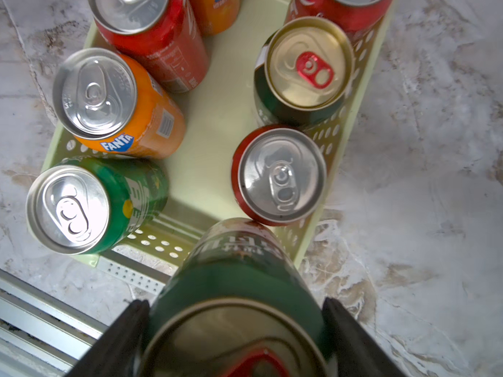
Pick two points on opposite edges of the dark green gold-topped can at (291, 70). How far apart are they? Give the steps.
Physical size ~ 6.0 cm
Endpoints: (255, 69), (353, 73)
Size in pixels = sqrt((353 - 255)**2 + (73 - 69)**2) = 98 px
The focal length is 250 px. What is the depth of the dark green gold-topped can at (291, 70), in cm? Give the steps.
Depth = focal length * physical size / size in pixels = 250 * 6.0 / 98 = 15.3 cm
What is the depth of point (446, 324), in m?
0.265
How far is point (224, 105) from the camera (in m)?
0.266
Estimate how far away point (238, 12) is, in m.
0.263
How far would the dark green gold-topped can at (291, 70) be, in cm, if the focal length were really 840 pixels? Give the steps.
Depth = focal length * physical size / size in pixels = 840 * 6.0 / 98 = 51.4 cm
